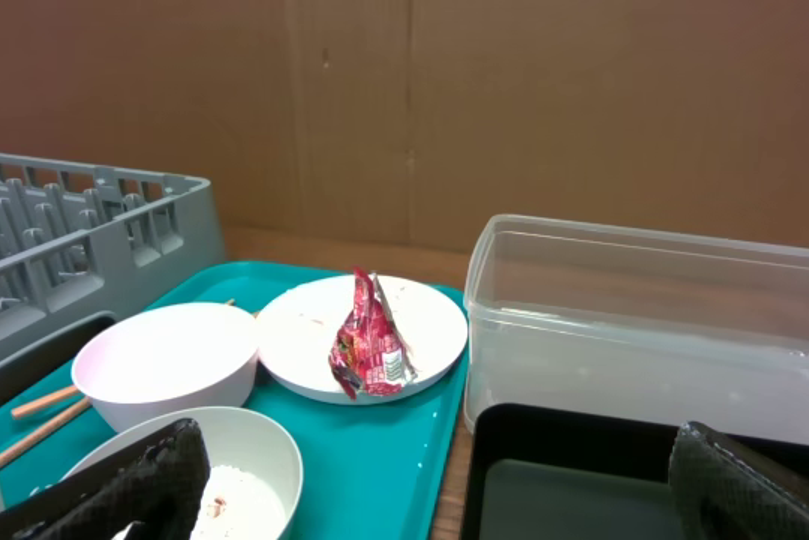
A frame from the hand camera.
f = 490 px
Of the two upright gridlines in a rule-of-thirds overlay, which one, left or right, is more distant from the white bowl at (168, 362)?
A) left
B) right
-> B)
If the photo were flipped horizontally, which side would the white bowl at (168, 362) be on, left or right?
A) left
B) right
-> B)
